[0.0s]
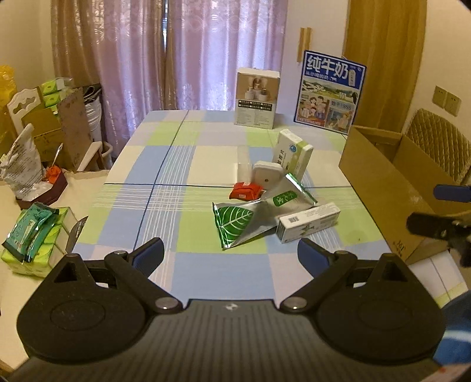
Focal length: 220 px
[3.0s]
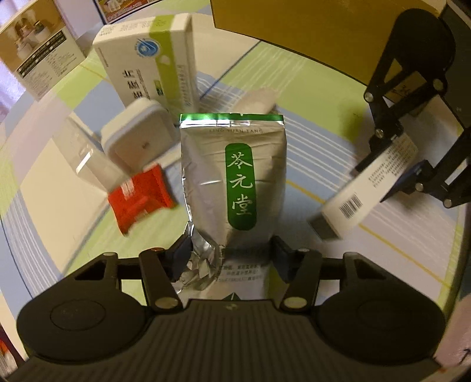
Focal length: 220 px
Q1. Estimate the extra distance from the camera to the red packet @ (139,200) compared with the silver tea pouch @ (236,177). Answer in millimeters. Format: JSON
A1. {"result_mm": 57}

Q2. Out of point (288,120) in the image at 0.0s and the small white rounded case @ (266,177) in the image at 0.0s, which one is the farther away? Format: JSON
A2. {"result": "point (288,120) in the image at 0.0s"}

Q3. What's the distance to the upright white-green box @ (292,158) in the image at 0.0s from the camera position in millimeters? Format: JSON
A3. {"result_mm": 408}

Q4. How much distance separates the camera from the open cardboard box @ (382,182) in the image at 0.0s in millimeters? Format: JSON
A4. {"result_mm": 356}

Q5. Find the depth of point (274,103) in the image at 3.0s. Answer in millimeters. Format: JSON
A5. {"result_mm": 212}

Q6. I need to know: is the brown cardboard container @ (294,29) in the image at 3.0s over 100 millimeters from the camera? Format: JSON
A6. {"result": true}

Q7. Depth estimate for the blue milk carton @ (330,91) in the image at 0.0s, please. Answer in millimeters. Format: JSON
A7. {"result_mm": 644}

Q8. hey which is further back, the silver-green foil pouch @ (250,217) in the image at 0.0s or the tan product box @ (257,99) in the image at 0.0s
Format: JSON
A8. {"result": "tan product box"}

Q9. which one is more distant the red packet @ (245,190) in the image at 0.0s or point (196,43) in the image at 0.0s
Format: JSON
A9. {"result": "point (196,43) in the image at 0.0s"}

